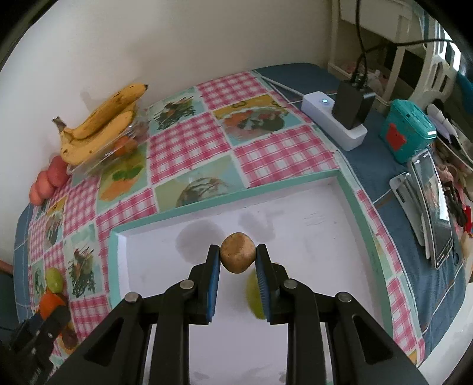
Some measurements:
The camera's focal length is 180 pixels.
1. Which wording, closer to or farther from, turns 'the small tan-brown round fruit located at (237, 256) is ___ the lens than the white power strip' into a correct statement?
A: farther from
B: closer to
B
2. Suppose the small tan-brown round fruit located at (237, 256) and the white power strip were aligned directly in front of the lens, one behind the other. Which would be hidden, the white power strip or the small tan-brown round fruit located at (237, 256)?
A: the small tan-brown round fruit
B: the white power strip
B
3. Would the horizontal pixel coordinate of the centre be smaller than that of the white power strip?
A: no
B: yes
B
4. Suppose the white power strip slid a tiny bit left within the picture. Would its on-screen distance from the green fruit located at (253, 299) grow?
A: yes
B: no
B
